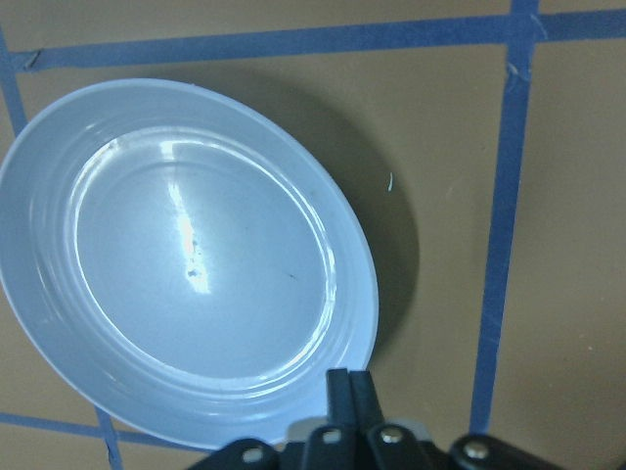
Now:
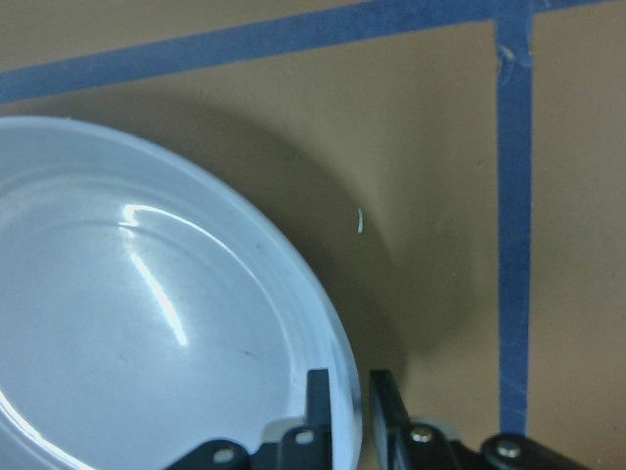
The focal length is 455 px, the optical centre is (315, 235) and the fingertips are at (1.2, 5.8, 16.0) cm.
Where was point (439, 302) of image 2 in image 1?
[442, 249]
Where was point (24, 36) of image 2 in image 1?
[151, 16]
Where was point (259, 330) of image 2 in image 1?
[303, 259]
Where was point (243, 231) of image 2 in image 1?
[303, 180]
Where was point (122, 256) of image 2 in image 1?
[205, 191]
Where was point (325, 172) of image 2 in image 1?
[369, 142]
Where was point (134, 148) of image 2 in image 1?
[231, 110]
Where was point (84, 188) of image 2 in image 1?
[183, 136]
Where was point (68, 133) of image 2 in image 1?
[182, 95]
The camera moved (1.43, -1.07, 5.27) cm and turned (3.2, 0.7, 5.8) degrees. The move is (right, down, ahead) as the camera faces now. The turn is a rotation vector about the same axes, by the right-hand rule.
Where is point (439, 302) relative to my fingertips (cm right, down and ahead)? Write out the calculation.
In image 1: (442, 249)
Lens distortion: small
Without the rotation = (442, 249) rotated by (-3.2, -0.7, -5.8) degrees = (438, 262)
Parallax in y = 262 - 302 = -40 px
Pixels from centre = 262 - 235 = 27 px
Depth = (focal length * move down - pixels from centre * move ahead) / parallax = (455 * (-1.07) - 27 * 5.27) / (-40) = (-486.85 - 142.29) / (-40) = -629.14 / (-40) = 15.7 cm
Right of the camera = (x - centre x) * depth / focal length = (439 - 315) * 15.7 / 455 = 4.3 cm
Down from the camera = (y - centre y) * depth / focal length = (302 - 235) * 15.7 / 455 = 2.3 cm
Offset = (right, down, depth) - fingertips = (4.3, 2.3, 15.7) - (1.2, 5.8, 16.0) = (3.1, -3.5, -0.3) cm
Between the fingers? no
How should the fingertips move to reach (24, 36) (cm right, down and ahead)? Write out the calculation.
In image 1: (151, 16)
Lens distortion: small
Without the rotation = (151, 16) rotated by (-3.2, -0.7, -5.8) degrees = (129, 63)
Parallax in x = 129 - 24 = 105 px
Pixels from centre = 129 - 315 = -186 px
Depth = (focal length * move right - pixels from centre * move ahead) / parallax = (455 * 1.43 - (-186) * 5.27) / 105 = (650.65 - (-980.22)) / 105 = 1630.87 / 105 = 15.5 cm
Right of the camera = (x - centre x) * depth / focal length = (24 - 315) * 15.5 / 455 = -9.9 cm
Down from the camera = (y - centre y) * depth / focal length = (36 - 235) * 15.5 / 455 = -6.8 cm
Offset = (right, down, depth) - fingertips = (-9.9, -6.8, 15.5) - (1.2, 5.8, 16.0) = (-11.1, -12.6, -0.5) cm
Between the fingers? no
